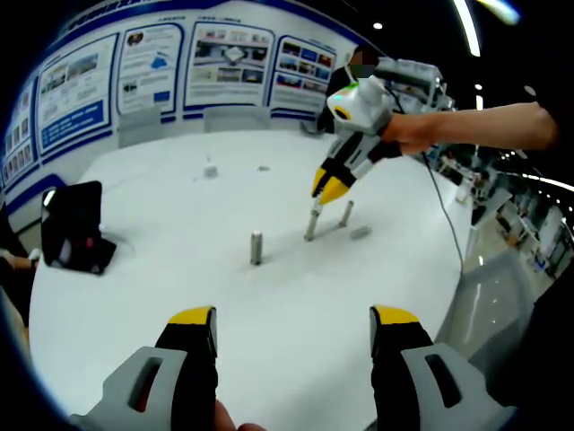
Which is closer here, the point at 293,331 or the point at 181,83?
the point at 293,331

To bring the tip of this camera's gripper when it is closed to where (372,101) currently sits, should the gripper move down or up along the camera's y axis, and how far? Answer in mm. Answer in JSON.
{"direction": "up", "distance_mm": 206}

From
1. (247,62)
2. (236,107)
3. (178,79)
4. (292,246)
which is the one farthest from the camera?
(247,62)

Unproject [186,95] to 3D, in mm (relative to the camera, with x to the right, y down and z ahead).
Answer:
(-1058, -1276, 1437)

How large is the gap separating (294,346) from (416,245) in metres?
0.36

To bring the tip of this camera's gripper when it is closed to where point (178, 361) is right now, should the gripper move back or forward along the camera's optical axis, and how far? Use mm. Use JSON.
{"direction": "back", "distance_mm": 69}

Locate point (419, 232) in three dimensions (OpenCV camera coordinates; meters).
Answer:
(0.348, 0.033, 0.428)

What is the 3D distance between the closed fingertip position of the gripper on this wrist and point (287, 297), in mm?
131

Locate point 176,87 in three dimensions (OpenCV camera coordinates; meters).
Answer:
(-1.143, -1.328, 1.309)

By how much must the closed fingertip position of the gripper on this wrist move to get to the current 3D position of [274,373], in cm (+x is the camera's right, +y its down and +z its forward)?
(-2.0, 10.4, 3.9)

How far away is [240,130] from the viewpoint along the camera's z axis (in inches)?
39.79

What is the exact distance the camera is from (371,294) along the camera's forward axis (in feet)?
0.85

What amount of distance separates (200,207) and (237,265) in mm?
169

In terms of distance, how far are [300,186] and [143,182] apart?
44.4 centimetres

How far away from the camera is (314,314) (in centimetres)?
22.2

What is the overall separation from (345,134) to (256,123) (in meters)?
0.95

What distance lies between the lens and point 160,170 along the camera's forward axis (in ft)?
1.56

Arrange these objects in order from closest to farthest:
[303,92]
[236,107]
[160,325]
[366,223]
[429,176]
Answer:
[160,325] → [366,223] → [236,107] → [429,176] → [303,92]

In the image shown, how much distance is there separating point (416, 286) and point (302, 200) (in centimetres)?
31.1

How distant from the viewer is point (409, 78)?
157.2 cm

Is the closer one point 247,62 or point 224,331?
point 224,331

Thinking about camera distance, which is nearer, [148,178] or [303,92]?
[148,178]

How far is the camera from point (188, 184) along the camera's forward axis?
0.43m

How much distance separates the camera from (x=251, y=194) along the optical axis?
434 millimetres

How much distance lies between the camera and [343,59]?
204.6 cm

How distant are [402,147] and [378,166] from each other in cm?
68.1

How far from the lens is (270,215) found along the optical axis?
381mm
